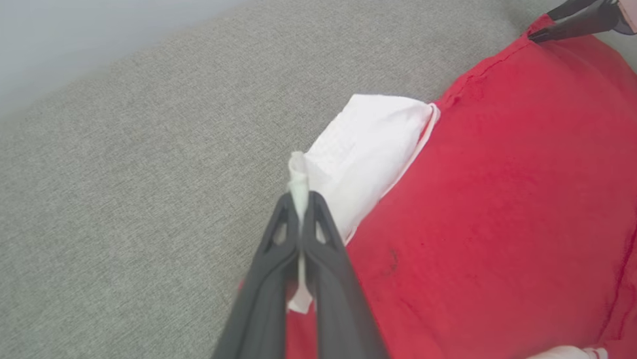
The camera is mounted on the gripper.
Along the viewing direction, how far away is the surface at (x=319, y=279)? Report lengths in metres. 0.074 m
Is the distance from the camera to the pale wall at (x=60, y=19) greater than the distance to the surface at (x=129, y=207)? yes
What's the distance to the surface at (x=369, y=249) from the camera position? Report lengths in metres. 0.213 m
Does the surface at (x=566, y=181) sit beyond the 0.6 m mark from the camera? no
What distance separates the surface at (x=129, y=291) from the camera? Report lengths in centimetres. 19.2 cm
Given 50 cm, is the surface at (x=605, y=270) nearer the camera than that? yes
